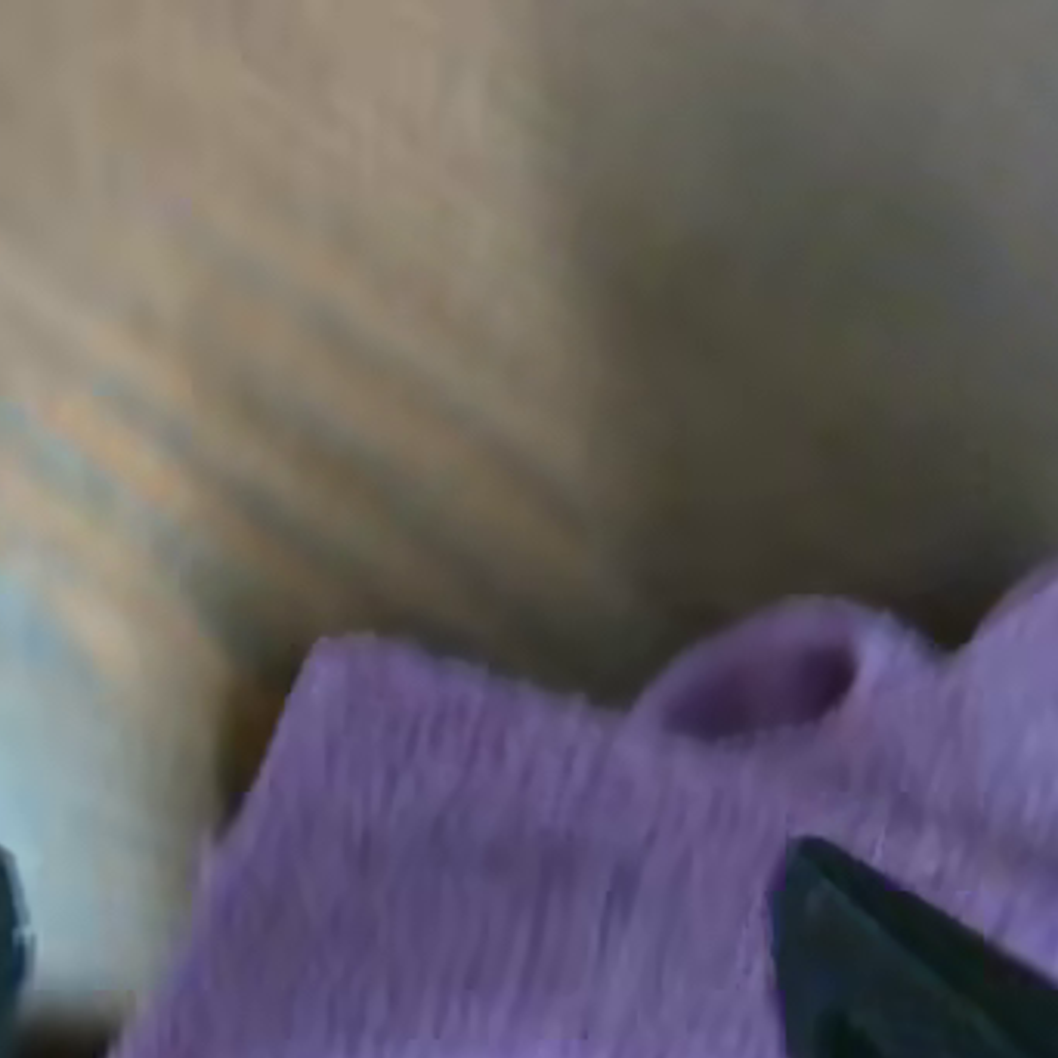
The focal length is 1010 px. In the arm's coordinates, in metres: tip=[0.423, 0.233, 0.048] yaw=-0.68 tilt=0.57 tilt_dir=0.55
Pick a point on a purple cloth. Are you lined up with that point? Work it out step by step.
Purple cloth: pixel (484, 938)
Where the gripper would land: (330, 862)
Error right in the picture ≈ 0.018 m
Error up in the picture ≈ -0.008 m
Picture right, in the arm's axes = (cos(yaw), sin(yaw)) = (cos(-0.68), sin(-0.68)) = (0.778, -0.629)
Picture up, in the arm's axes = (-sin(yaw), cos(yaw)) = (0.629, 0.778)
Move = error right × picture right + error up × picture up = 0.018 × (0.778, -0.629) + (-0.008) × (0.629, 0.778) = (0.009, -0.018) m
Target = tip + move = (0.423, 0.233) + (0.009, -0.018) = (0.432, 0.215) m
Distance to move = √(0.009² + (-0.018)²) = 0.02012 m
Lined up (within 0.02 m)? 0.02012 ≥ 0.02, so no
